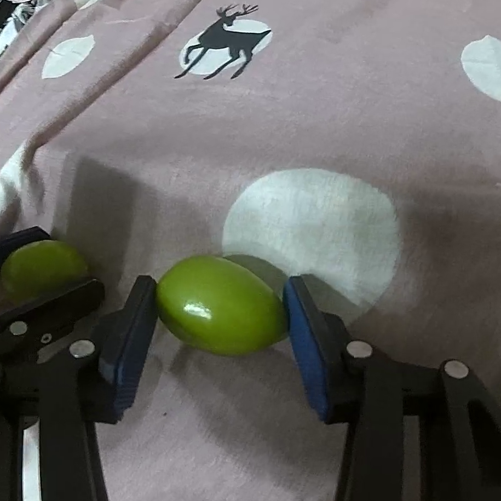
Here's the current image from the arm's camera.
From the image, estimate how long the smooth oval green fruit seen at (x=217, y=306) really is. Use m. approx. 0.045 metres
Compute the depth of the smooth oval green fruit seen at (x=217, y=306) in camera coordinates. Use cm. approx. 10.0 centimetres
